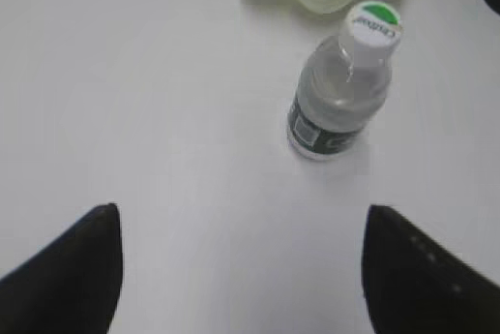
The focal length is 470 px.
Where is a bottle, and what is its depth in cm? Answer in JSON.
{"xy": [344, 79], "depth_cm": 29.4}
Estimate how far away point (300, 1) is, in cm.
43.0
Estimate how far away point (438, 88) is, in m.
0.432
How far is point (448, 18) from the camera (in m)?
0.460
